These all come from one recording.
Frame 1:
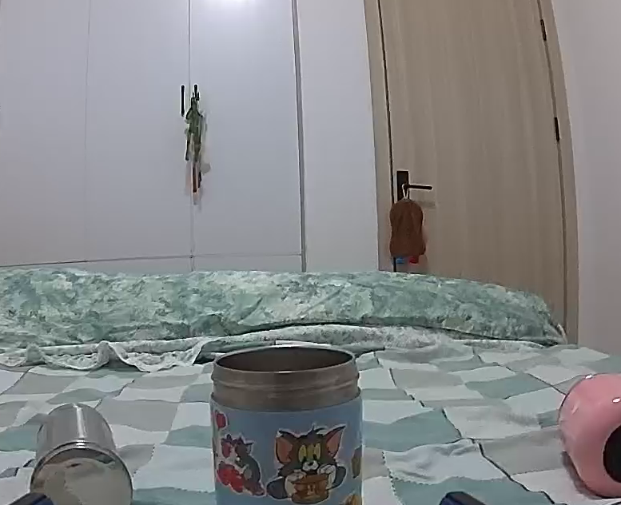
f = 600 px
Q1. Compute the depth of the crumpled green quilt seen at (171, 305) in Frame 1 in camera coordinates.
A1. 1.18 metres.

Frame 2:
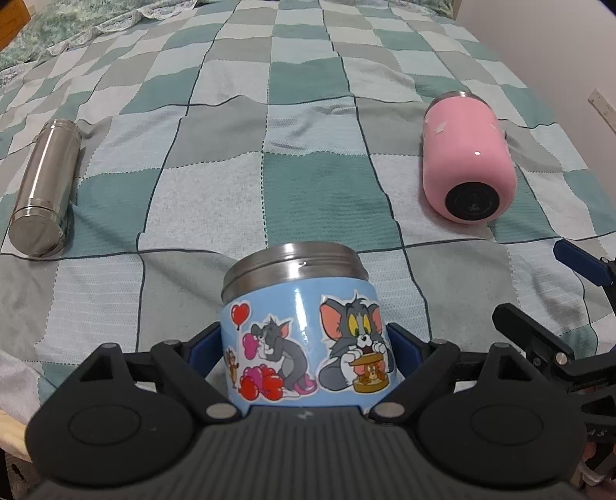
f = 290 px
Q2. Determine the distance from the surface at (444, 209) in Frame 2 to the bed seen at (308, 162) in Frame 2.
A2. 0.12 metres.

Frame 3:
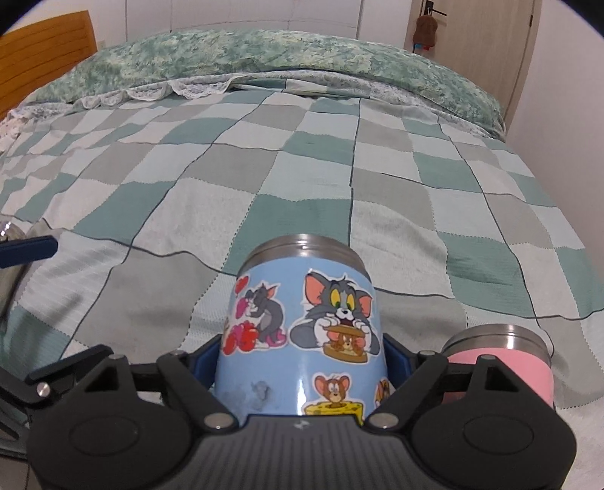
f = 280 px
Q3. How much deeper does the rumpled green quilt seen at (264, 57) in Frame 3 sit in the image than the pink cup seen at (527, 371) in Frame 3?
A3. 0.47 metres.

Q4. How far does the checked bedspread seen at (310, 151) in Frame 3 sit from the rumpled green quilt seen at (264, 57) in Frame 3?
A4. 0.45 metres.

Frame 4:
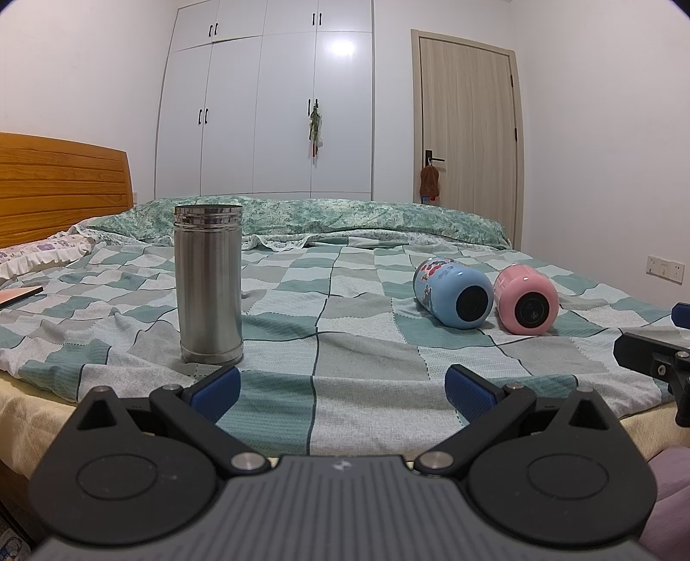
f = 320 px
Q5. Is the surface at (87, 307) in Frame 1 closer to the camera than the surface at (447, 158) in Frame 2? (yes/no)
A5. No.

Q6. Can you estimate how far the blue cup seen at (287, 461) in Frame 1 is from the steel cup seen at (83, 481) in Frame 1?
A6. 0.14 metres.

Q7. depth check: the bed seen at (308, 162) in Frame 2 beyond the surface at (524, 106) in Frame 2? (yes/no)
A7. No.

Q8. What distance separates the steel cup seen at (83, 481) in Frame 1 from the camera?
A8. 0.32 metres.

